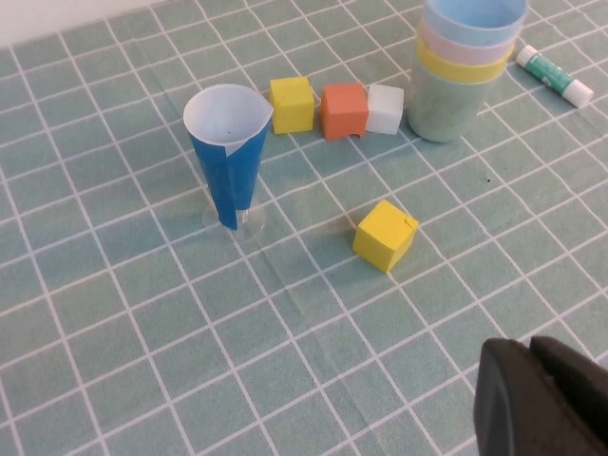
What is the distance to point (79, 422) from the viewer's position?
1.291 ft

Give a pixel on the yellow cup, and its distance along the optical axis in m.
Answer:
(463, 68), 0.454 m

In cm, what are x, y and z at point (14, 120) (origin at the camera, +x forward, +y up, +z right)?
(53.3, 10.4, -26.6)

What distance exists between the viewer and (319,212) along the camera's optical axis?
19.55 inches

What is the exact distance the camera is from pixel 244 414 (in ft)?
1.319

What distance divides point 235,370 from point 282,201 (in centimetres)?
15.4

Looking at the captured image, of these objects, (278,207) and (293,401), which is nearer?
(293,401)

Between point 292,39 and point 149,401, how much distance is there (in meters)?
0.395

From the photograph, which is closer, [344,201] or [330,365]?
[330,365]

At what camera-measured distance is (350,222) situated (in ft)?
1.615

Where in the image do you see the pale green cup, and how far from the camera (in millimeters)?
(447, 106), 494 millimeters

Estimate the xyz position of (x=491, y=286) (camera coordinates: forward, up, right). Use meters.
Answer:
(0.468, -0.042, 0.150)

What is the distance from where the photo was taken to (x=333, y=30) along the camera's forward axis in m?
0.623

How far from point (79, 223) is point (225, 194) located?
0.138 metres

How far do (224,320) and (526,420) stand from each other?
1.212 ft

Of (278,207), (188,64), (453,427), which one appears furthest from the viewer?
(188,64)

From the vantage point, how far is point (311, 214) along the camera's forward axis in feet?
1.623

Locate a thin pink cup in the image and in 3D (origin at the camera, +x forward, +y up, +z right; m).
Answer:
(468, 47), at (0.438, 0.140, 0.123)

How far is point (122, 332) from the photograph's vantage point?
429 mm

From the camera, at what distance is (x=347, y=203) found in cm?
50.3
